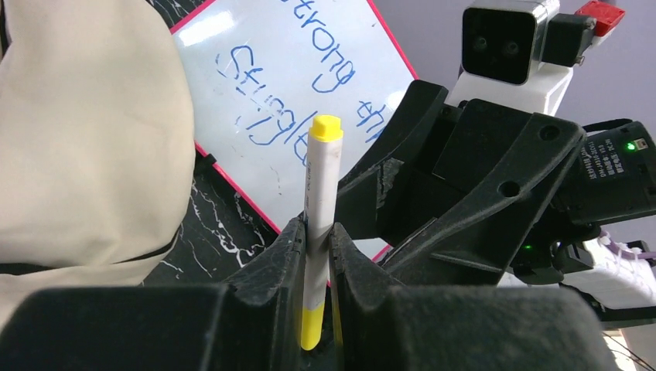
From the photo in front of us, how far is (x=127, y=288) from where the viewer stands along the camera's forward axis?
34mm

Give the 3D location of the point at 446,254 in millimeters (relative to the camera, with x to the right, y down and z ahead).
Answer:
(57, 30, 151)

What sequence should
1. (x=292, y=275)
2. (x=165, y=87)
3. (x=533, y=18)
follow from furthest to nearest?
(x=165, y=87)
(x=533, y=18)
(x=292, y=275)

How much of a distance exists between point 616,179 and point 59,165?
1.283 feet

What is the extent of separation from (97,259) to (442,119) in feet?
0.920

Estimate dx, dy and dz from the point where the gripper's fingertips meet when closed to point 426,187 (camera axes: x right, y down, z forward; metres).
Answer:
(0.064, -0.018, 0.046)

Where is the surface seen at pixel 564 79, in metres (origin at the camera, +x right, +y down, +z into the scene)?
(0.129, -0.058, 0.176)

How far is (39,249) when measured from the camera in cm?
23.4

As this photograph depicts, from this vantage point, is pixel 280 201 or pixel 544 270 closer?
pixel 544 270

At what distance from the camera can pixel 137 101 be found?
31.5cm

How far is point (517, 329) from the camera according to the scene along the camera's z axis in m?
0.031

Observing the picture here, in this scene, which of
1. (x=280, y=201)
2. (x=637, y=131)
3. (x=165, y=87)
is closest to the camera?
(x=637, y=131)

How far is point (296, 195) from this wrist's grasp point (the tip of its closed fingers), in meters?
0.318

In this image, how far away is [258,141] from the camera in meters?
0.426

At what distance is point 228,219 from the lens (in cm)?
45.1

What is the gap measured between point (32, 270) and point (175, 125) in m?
0.163

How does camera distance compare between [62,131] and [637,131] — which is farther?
[62,131]

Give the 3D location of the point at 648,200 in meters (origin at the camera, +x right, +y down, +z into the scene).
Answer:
(0.194, 0.007, 0.196)

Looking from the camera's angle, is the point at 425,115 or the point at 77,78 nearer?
the point at 425,115

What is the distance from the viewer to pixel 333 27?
1.390 ft

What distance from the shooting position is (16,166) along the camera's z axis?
0.779ft

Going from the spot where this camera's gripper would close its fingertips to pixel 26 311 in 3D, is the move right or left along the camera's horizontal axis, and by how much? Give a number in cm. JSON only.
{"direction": "left", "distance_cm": 2.6}

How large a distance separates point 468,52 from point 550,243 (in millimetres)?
171

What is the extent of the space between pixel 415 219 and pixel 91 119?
0.933 ft

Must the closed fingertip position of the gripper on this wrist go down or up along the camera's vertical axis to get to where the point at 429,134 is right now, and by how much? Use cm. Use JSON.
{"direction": "up", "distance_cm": 4.9}

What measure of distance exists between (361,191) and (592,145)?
0.159 meters

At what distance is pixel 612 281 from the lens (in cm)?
35.1
